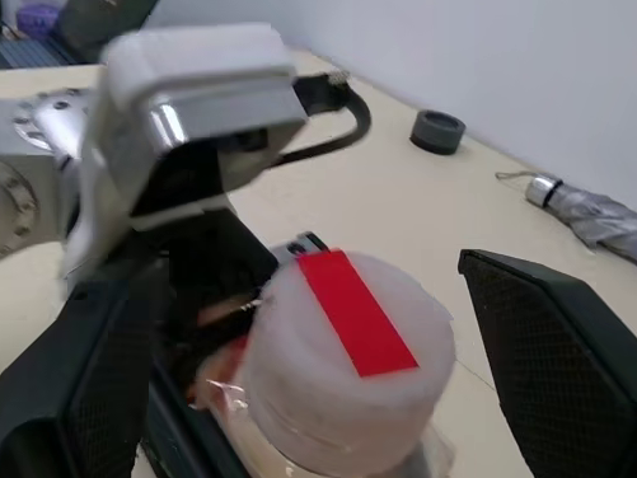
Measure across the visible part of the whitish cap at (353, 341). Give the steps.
True size ~ 4.8 cm
Opposite edges: (311, 470), (380, 261)
Size in the image = sqrt((380 - 311)**2 + (470 - 261)**2) = 220 px
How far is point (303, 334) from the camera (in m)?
0.100
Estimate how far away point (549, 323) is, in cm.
7.4
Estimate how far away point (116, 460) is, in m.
0.072
